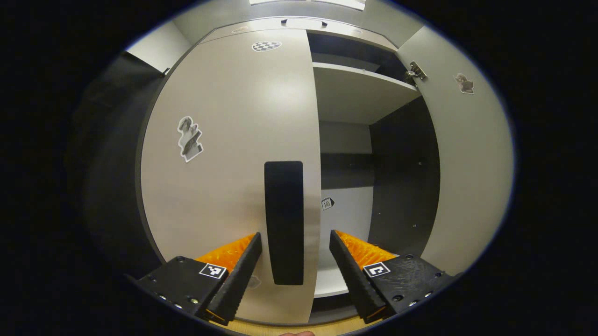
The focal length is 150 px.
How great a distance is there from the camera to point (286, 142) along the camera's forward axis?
0.135m

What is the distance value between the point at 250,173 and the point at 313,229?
0.084m

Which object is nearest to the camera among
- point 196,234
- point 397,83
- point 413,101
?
point 196,234

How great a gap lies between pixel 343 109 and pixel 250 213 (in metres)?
0.335

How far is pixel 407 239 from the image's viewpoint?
25.1 centimetres

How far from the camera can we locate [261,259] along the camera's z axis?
127mm

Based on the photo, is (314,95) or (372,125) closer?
(314,95)

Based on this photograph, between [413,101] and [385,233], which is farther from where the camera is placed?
[385,233]

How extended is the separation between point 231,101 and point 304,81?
0.277 feet

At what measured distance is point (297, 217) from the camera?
0.331 feet

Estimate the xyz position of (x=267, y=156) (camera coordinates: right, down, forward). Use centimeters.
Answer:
(-2.8, -1.4, 13.3)

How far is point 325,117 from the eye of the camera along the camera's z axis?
0.393 meters

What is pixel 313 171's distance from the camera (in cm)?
13.4

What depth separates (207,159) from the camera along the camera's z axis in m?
0.128

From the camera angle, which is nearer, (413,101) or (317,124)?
(317,124)

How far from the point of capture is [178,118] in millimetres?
126

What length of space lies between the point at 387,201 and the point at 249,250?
392mm

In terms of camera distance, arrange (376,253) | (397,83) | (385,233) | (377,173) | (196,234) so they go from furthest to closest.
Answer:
1. (377,173)
2. (385,233)
3. (397,83)
4. (196,234)
5. (376,253)

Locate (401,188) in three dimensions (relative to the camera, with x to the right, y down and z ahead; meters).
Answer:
(0.254, 0.050, 0.303)

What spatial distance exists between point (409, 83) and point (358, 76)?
5.76 inches

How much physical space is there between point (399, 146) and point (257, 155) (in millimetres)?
342

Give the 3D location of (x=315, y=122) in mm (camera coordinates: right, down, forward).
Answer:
(17, -53, 137)

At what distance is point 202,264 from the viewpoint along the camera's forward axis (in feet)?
0.208
